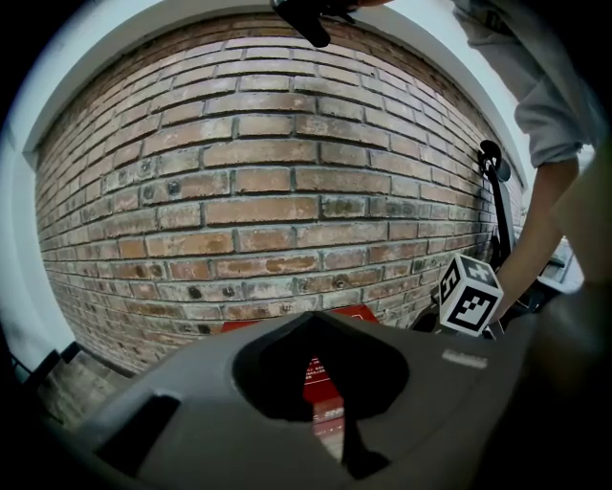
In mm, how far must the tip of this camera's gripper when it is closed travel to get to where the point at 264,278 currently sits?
227

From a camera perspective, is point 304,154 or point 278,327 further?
point 304,154

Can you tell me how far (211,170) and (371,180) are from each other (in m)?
0.35

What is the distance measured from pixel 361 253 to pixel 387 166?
22.9 cm

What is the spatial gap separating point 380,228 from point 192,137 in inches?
18.78

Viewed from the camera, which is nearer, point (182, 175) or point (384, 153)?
point (182, 175)

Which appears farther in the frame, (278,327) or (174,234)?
(174,234)

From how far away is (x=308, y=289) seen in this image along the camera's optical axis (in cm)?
33.6

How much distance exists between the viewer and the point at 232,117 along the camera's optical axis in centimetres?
22.1

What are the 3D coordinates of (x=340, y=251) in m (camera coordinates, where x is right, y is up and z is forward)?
(0.076, -0.019, 0.331)

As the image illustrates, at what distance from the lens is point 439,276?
447 mm

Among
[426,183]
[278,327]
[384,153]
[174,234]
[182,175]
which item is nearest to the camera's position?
[278,327]

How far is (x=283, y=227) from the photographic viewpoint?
0.29 m

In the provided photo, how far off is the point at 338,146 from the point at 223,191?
0.26 meters

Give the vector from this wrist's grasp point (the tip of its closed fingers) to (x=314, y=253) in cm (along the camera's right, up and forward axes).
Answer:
(0.5, 3.1, 20.9)

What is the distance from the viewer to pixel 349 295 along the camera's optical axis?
0.36 m

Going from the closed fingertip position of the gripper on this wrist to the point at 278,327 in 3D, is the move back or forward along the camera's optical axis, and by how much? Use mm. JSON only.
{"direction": "back", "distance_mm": 32}

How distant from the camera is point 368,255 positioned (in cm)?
34.9

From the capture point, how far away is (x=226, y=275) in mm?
289

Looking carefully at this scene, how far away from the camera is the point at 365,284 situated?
0.37 m

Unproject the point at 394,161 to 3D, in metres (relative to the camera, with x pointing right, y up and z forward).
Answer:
(0.220, 0.210, 0.309)

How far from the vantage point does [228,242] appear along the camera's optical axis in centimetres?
27.6

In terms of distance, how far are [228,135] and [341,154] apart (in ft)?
0.79

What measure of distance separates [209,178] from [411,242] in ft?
1.75

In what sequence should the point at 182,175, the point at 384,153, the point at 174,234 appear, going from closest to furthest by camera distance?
the point at 182,175 → the point at 174,234 → the point at 384,153

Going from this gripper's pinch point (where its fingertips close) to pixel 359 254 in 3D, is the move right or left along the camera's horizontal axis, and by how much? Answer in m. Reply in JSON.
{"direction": "right", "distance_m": 0.116}

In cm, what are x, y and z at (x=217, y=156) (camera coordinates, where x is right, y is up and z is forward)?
(-18.1, 17.3, 23.5)
